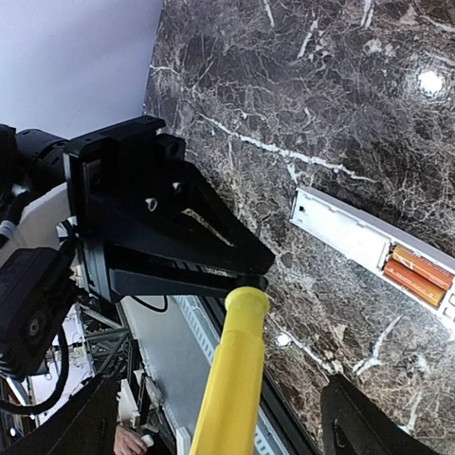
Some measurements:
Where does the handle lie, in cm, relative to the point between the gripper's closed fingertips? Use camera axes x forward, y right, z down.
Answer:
[0.2, 0.4, -0.4]
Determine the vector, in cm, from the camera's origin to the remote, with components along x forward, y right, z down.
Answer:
[20.6, 8.9, 0.4]
